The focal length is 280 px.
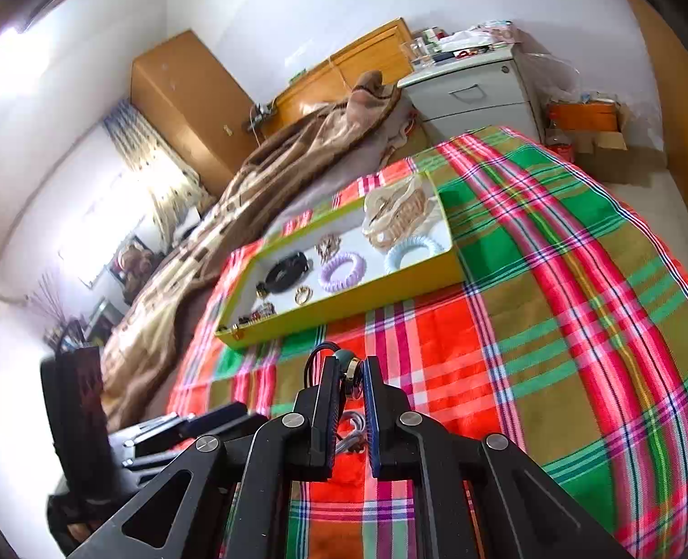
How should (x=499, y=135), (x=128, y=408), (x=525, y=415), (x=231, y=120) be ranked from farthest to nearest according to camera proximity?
(x=231, y=120) → (x=128, y=408) → (x=499, y=135) → (x=525, y=415)

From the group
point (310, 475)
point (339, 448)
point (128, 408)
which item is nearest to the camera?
point (310, 475)

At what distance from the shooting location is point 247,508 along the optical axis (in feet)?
0.131

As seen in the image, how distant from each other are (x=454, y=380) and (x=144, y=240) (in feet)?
8.961

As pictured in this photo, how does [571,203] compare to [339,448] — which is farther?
[571,203]

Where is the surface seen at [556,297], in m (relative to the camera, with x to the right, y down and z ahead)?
(0.139, 0.010, 0.145)

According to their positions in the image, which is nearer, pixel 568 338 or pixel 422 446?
pixel 422 446

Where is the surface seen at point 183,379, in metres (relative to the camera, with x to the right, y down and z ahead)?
(-0.237, 0.143, 0.344)

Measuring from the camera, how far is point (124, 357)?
69.5 centimetres

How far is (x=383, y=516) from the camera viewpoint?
0.113 m

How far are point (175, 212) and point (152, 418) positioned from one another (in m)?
2.330

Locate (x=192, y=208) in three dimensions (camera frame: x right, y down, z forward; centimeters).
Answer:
(-143.4, -69.6, 232.8)

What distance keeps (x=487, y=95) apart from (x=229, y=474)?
3.080 feet

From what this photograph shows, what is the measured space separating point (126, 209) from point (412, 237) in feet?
9.184

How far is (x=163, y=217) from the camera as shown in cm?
216.2

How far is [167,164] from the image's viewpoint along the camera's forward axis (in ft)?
6.927

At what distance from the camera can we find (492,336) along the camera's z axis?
158 mm

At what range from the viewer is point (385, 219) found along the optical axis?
0.256 m

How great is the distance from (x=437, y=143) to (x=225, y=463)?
1028mm

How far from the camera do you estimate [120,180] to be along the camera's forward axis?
1.882m

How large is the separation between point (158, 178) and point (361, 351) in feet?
9.110

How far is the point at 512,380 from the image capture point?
13.3cm

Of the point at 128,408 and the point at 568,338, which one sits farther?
the point at 128,408
